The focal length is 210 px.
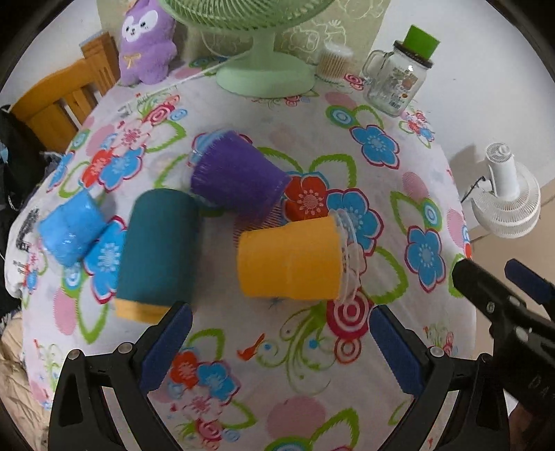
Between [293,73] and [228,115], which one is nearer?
[228,115]

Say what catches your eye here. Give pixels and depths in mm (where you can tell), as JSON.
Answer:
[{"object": "floral tablecloth", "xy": [278, 364], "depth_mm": 171}, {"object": "purple plush toy", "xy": [147, 42]}, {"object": "yellow cup", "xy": [291, 258], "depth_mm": 142}, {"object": "purple cup", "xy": [239, 173], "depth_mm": 159}, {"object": "wooden chair", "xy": [59, 101]}, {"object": "blue cup", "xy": [71, 227]}]

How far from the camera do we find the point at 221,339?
0.172 meters

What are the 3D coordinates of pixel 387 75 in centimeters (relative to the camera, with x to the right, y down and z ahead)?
(17.6, -27.2, 23.4)

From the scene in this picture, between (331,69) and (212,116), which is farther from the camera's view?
(331,69)

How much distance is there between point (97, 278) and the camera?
169mm

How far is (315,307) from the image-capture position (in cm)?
19.0

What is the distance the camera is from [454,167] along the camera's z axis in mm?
553

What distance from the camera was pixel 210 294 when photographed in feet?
0.601

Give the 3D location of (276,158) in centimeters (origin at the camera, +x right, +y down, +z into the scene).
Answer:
(-0.3, -9.7, 23.6)

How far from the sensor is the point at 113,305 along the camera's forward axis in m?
0.164

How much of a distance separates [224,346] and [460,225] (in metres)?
0.367

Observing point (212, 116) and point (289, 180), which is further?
point (212, 116)

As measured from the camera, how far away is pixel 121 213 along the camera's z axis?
7.65 inches

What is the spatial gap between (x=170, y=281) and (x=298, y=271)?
0.301 feet

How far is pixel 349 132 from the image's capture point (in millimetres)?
268

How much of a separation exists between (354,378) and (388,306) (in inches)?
3.28

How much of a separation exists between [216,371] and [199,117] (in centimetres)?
30.9
